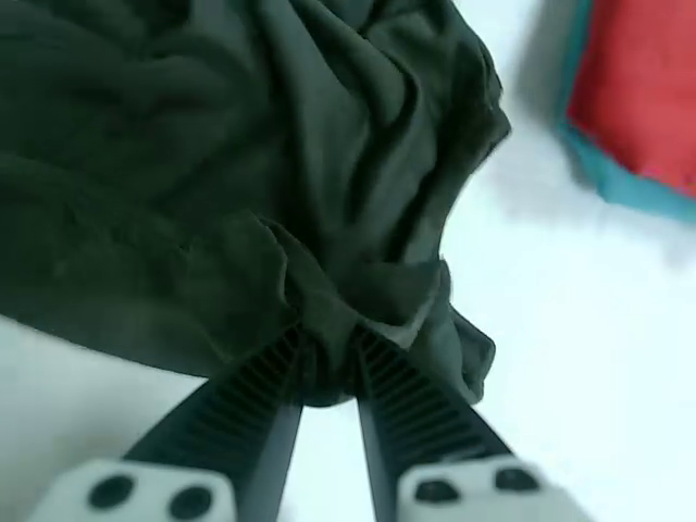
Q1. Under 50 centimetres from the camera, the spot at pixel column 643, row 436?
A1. yes

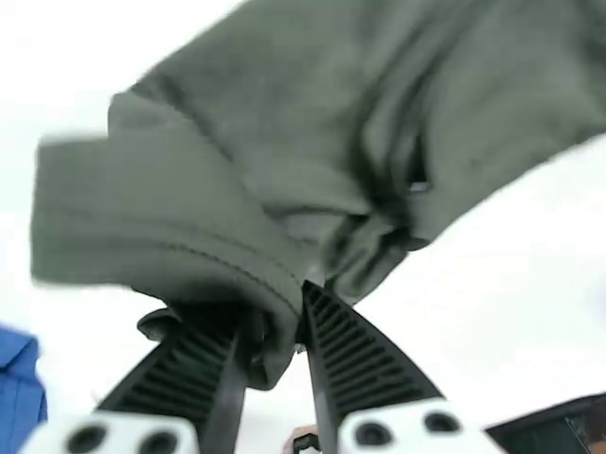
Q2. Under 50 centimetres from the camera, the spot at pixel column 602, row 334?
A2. yes

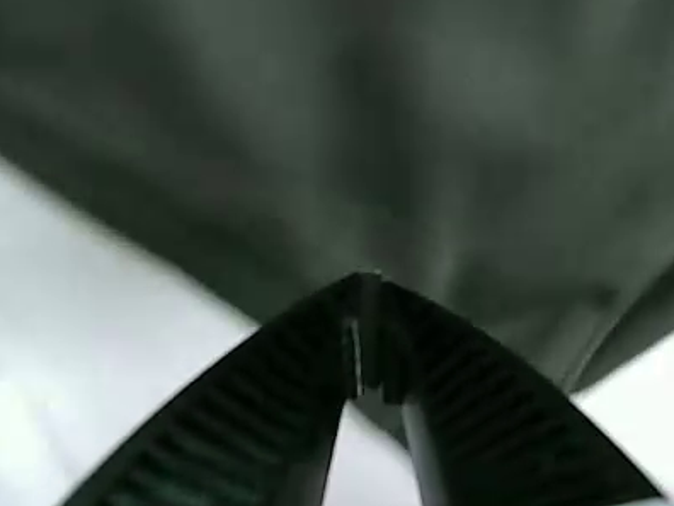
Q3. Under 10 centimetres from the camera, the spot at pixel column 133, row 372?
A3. no

